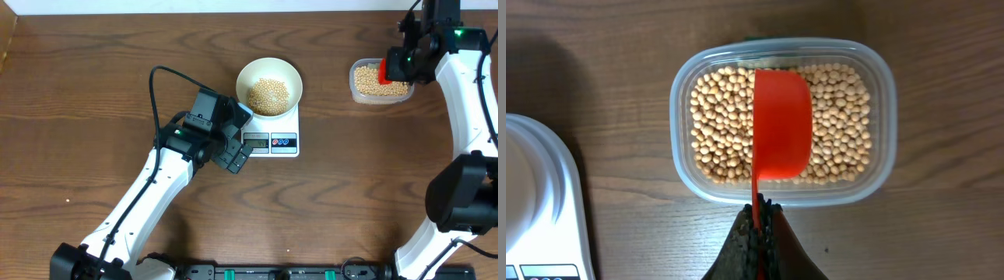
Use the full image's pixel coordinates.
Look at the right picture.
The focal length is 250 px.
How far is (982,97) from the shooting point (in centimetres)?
23.2

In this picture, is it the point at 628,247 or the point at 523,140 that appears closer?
the point at 523,140

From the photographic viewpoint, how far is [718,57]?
181mm

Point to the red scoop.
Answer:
(780, 125)

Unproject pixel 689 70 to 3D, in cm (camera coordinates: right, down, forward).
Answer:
(-4.6, -4.9, 18.2)

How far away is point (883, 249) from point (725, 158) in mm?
188

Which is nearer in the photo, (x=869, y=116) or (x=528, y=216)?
(x=869, y=116)

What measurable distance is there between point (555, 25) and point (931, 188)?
0.416m

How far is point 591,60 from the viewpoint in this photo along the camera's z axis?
26.2 centimetres

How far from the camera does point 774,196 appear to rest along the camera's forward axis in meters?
0.192

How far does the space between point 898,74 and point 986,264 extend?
20.3cm

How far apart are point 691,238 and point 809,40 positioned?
22.6 centimetres

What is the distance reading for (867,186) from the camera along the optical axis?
17.9 cm

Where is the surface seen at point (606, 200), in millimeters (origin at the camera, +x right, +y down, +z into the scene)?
(-160, 68, 275)

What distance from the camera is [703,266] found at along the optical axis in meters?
0.271

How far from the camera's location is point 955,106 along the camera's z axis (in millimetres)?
235

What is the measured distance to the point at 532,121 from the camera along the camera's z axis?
0.851 ft

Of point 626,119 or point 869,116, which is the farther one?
point 626,119
